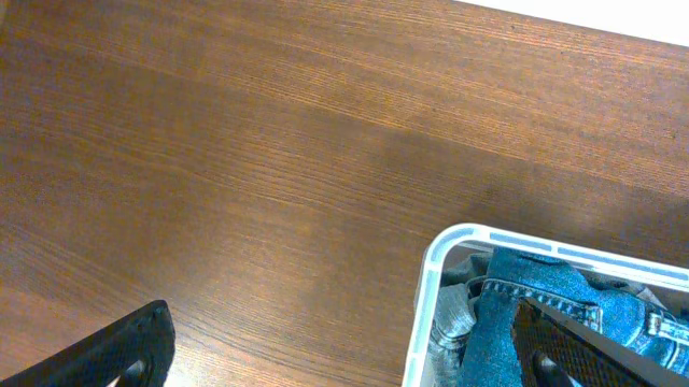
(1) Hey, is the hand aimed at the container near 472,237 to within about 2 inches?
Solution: no
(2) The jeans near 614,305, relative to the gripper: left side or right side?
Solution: right
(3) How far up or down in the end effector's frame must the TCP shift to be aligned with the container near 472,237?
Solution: 4.9 centimetres down
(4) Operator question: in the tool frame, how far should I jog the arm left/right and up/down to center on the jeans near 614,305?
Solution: 17.6 centimetres right, then 9.3 centimetres down
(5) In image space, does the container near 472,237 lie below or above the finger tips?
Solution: above
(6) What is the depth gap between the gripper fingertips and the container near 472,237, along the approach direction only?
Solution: 11.5 centimetres
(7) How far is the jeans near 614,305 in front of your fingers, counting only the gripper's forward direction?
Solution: 10.1 centimetres
